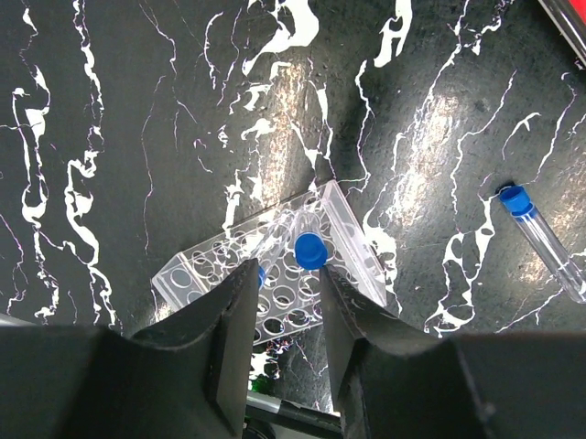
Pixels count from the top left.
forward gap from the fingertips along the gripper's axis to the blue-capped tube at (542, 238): 1.8 inches
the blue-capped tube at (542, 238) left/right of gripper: Right
